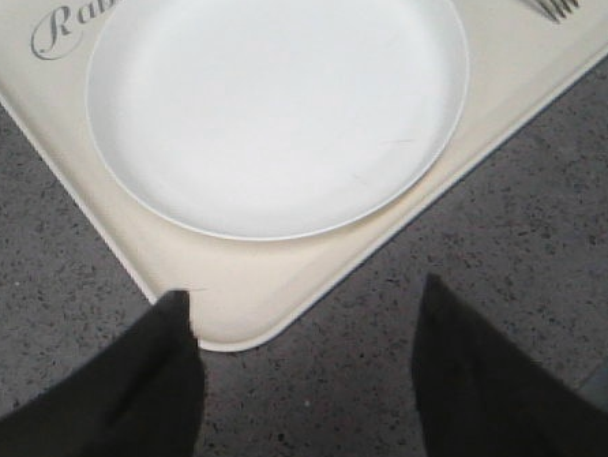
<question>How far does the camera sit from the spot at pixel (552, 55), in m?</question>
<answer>0.327</answer>
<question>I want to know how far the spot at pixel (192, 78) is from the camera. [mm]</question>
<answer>343</answer>
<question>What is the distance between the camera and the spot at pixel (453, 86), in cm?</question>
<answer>31.5</answer>
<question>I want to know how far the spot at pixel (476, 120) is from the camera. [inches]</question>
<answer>12.5</answer>
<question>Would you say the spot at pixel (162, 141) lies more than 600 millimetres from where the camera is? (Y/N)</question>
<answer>N</answer>
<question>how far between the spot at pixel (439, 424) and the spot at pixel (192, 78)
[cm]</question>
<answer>27.0</answer>
